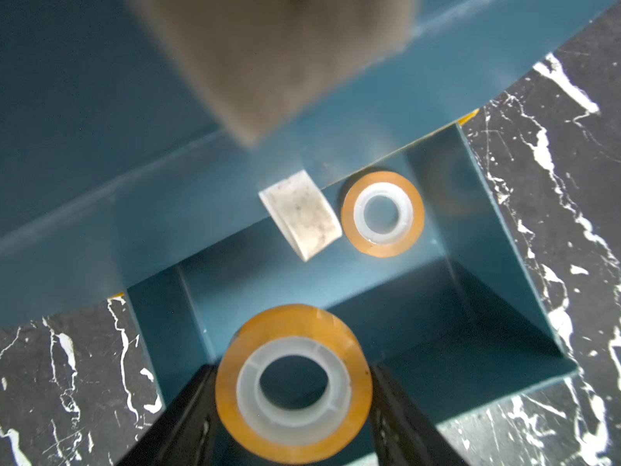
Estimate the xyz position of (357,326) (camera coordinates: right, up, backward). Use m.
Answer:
(0.031, -0.060, -0.183)

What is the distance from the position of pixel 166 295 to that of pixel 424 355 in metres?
0.164

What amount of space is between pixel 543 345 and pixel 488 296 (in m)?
0.031

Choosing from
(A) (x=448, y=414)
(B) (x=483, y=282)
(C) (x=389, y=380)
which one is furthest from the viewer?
(B) (x=483, y=282)

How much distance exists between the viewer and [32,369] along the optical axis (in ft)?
0.595

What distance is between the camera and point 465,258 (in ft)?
0.546

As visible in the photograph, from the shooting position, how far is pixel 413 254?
18.5 centimetres

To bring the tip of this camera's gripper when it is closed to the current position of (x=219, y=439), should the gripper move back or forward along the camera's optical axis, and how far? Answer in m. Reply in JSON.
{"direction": "forward", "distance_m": 0.056}

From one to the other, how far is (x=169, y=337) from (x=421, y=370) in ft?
0.480

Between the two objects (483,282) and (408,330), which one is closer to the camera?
(483,282)

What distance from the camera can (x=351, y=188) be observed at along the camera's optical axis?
0.585 feet

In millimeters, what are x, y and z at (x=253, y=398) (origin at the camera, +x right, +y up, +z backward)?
(-20, -53, -89)

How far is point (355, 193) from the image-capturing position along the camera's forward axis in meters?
0.178

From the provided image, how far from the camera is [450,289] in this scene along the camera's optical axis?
184mm

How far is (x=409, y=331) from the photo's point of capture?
7.19 inches

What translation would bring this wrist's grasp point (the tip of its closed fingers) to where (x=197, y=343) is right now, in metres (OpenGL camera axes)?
(-0.070, -0.021, -0.076)

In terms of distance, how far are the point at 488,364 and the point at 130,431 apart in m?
0.234

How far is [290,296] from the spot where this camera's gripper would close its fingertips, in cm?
8.8

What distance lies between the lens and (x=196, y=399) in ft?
0.239

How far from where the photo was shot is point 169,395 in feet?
0.422

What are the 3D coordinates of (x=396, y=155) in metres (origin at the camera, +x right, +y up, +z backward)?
(0.059, 0.051, -0.184)

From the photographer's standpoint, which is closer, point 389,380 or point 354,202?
point 389,380

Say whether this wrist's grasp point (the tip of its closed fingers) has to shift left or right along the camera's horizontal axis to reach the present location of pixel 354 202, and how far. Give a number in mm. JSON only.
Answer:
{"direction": "right", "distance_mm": 35}

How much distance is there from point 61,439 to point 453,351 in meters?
0.276

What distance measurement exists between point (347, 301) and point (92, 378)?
191 millimetres

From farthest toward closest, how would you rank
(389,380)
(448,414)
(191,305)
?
(191,305)
(448,414)
(389,380)

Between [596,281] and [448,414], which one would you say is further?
[596,281]
